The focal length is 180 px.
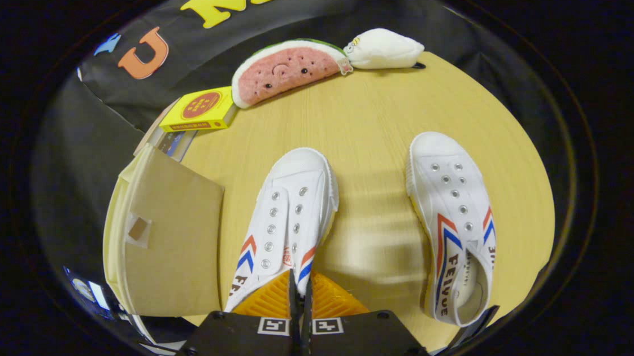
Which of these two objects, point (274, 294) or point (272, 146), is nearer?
point (274, 294)

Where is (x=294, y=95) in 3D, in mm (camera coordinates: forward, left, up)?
(391, 51, 229)

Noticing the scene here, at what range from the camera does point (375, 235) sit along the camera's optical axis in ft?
0.598

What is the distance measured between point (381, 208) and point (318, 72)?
35.6 centimetres

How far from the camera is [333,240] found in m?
0.196

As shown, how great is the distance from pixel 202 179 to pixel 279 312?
0.258 m

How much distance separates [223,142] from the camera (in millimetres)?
392

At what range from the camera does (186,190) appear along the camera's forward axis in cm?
21.4

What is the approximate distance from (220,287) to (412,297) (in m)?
0.269

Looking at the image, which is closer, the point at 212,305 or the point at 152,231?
the point at 152,231

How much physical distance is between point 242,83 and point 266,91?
6.7 cm

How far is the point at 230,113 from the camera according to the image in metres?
0.415

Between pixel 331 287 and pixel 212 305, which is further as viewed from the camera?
pixel 212 305

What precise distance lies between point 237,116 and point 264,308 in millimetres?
486

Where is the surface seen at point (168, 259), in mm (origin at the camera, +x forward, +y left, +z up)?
(146, 185, -115)

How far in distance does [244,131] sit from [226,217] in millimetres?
232

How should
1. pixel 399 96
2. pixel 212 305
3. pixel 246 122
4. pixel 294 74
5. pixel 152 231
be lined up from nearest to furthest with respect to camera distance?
pixel 152 231, pixel 212 305, pixel 399 96, pixel 294 74, pixel 246 122

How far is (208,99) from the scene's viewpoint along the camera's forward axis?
434 millimetres

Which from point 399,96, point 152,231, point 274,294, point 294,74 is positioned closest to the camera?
point 274,294

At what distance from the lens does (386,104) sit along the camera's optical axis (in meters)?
0.292

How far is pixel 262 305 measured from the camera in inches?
2.98

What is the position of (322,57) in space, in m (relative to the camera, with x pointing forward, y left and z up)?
(0.315, -0.018, 0.309)

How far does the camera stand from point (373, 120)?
0.279 m
